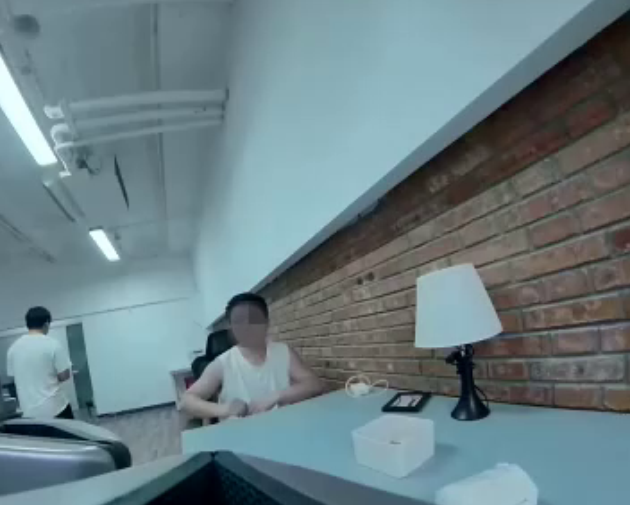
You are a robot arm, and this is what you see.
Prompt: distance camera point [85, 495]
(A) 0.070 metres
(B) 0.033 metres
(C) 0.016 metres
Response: B

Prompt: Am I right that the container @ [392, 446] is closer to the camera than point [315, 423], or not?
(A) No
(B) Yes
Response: B

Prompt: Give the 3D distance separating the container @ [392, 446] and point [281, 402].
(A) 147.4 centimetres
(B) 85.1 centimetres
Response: B

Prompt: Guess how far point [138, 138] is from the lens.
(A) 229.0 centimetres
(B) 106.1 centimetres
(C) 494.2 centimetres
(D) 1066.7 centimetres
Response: A

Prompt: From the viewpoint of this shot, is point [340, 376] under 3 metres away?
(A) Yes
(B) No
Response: A

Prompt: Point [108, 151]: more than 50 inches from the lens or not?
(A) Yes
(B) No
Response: A

